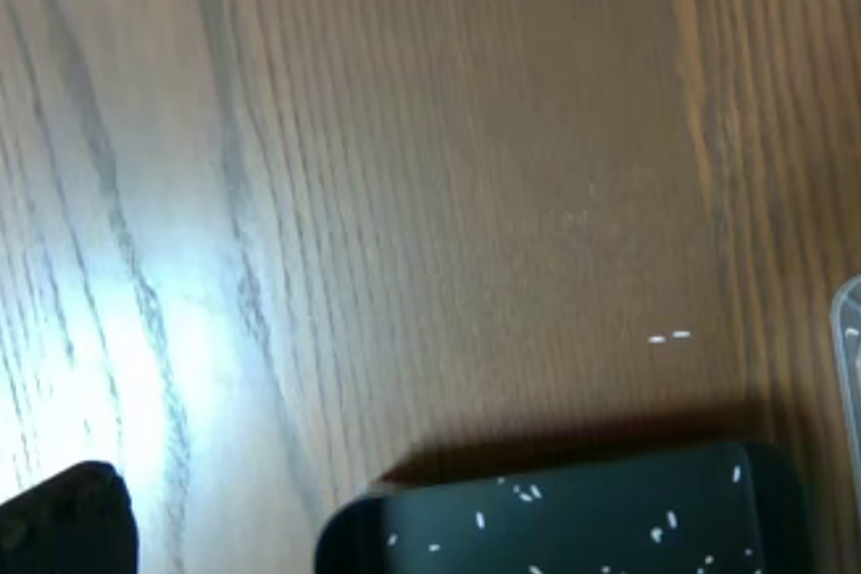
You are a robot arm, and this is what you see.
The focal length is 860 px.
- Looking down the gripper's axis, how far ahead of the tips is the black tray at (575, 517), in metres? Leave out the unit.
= 0.195
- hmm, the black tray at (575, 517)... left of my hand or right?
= right
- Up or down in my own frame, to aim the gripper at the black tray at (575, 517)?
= down
